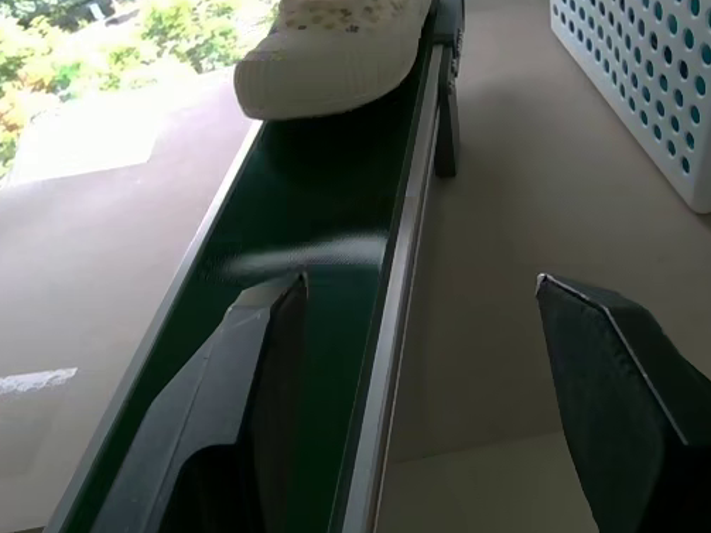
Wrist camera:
Question: How much distance separates the camera from the spot at pixel (611, 188)?
Answer: around 11.2 inches

Question: Calculate the distance from the spot at pixel (704, 231) to the spot at pixel (219, 423).
Answer: around 10.4 inches

Question: Is the spot at pixel (662, 156) nearer than 20 inches to the camera or not?
Answer: yes

Question: The spot at pixel (696, 120) is how far from the camera?
Answer: around 9.6 inches

Question: Give me the depth of the spot at pixel (704, 231).
Answer: around 10.0 inches

Question: Need the closer of the spot at pixel (219, 423) and the spot at pixel (551, 40) to the camera.
Answer: the spot at pixel (219, 423)

Question: What's the depth to the spot at pixel (197, 296)?
Answer: around 7.9 inches

